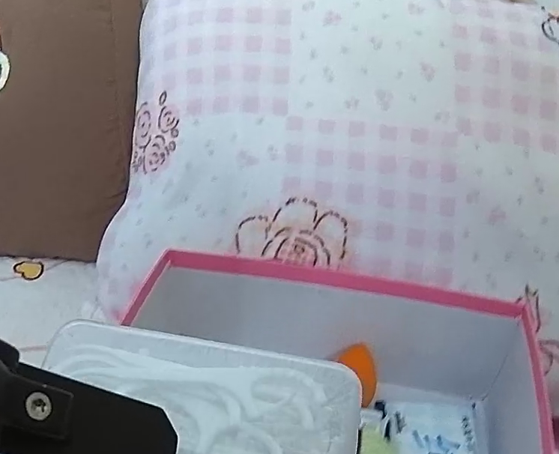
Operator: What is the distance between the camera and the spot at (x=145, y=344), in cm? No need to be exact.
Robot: 13 centimeters
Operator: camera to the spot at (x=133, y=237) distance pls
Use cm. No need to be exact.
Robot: 49 centimeters
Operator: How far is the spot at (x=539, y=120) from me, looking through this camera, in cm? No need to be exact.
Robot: 44 centimeters
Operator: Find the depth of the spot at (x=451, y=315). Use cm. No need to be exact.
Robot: 41 centimeters
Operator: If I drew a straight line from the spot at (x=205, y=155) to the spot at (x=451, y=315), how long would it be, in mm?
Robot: 247 millimeters
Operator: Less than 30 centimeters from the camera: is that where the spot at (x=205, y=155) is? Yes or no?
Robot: no
